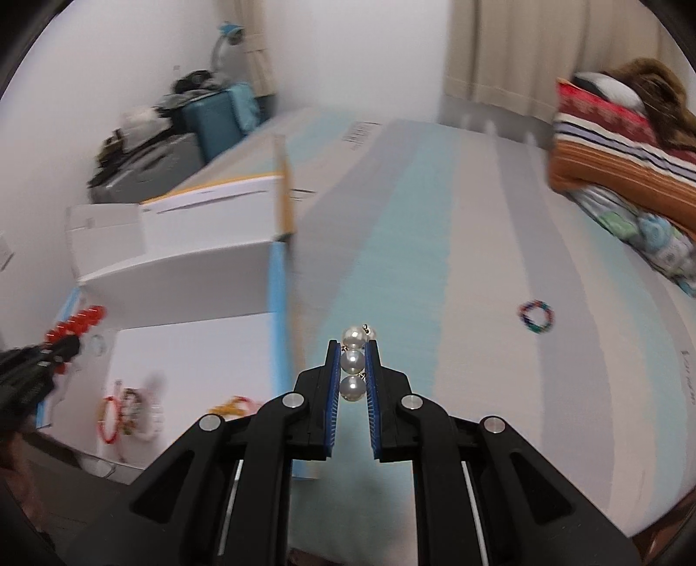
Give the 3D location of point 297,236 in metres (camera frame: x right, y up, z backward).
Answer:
(-0.108, 0.088, -0.481)

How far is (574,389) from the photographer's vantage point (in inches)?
10.00

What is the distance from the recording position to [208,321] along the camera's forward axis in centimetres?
34.2

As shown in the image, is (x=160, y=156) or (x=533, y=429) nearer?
(x=533, y=429)

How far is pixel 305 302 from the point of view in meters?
0.369

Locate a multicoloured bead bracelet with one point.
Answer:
(537,315)

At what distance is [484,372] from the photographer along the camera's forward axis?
291 millimetres

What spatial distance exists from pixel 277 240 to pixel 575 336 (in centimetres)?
45.2

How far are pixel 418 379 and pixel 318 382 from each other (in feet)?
0.762

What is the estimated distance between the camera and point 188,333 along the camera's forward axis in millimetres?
327

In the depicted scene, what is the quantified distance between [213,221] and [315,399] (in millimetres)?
497

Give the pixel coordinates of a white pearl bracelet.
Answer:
[353, 360]

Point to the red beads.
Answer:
(80, 322)

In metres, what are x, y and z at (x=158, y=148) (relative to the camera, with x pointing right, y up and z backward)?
(-0.716, 0.491, -0.681)

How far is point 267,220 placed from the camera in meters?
0.485

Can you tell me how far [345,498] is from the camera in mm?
202

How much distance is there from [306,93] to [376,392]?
138.4 cm

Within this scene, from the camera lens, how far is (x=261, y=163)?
2.476ft

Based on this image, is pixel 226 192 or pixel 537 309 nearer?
pixel 537 309

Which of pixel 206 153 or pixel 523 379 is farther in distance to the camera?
pixel 206 153

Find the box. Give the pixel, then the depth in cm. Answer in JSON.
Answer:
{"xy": [182, 270], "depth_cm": 27.7}
